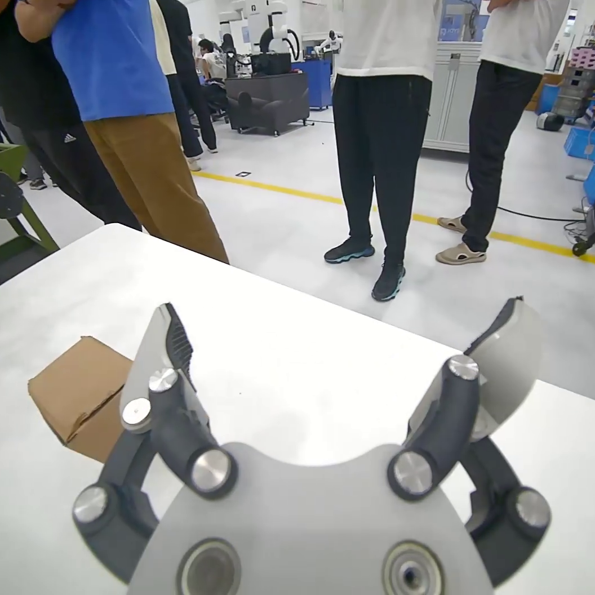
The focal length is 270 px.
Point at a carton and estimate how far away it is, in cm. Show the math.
Pixel: (83, 389)
Opposite edges: (57, 437), (109, 347)
Apparent size = sqrt((109 - 57)^2 + (437 - 347)^2) = 104 px
Actual size: about 8.4 cm
Distance from the camera = focal length * actual size / apparent size = 270 * 8.4 / 104 = 21.8 cm
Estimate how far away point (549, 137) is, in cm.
352.2
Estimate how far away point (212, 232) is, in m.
1.038
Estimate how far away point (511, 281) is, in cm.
131.4
